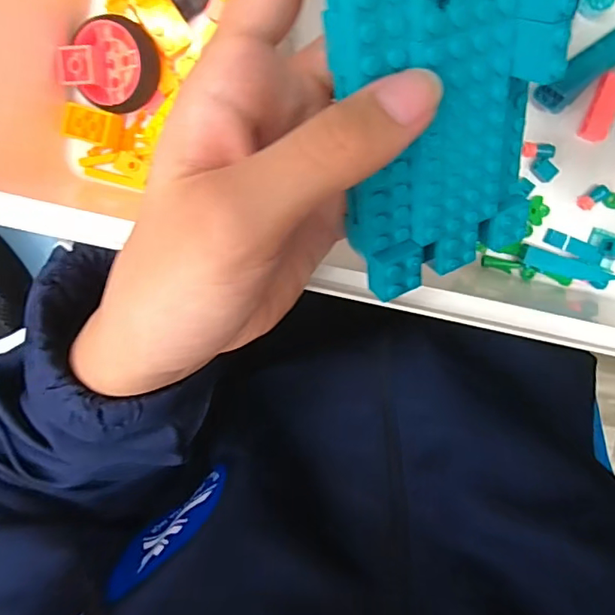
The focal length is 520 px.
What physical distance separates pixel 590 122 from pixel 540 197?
0.140 ft

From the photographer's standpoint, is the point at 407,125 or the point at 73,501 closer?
the point at 407,125

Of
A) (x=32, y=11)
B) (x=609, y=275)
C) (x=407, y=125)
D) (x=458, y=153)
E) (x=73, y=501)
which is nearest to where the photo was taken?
(x=407, y=125)

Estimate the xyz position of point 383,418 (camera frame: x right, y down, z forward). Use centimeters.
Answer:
(4.0, 5.4, 27.2)

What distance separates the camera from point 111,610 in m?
0.216

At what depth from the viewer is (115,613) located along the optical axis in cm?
21.6

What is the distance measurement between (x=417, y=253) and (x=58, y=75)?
6.94 inches

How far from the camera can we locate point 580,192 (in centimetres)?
25.5

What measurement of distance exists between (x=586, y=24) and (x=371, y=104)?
191mm

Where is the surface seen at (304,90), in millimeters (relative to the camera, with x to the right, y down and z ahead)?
(0, -63, 144)

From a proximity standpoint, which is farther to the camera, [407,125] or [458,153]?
[458,153]

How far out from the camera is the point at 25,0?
0.196m

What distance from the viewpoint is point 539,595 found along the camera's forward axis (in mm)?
207

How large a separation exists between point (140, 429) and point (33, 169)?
11.3 centimetres

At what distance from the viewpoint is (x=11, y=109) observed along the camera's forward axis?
204mm

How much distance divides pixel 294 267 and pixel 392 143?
62mm

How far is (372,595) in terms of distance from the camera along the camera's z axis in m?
0.225

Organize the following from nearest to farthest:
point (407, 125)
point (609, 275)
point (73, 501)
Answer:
1. point (407, 125)
2. point (609, 275)
3. point (73, 501)

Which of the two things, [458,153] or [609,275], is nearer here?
[458,153]

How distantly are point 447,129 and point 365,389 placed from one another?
0.167 meters

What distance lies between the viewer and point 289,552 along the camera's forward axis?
239 mm

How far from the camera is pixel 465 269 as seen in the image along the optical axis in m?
0.265

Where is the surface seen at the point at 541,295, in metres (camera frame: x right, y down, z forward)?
(0.122, -0.008, 0.264)
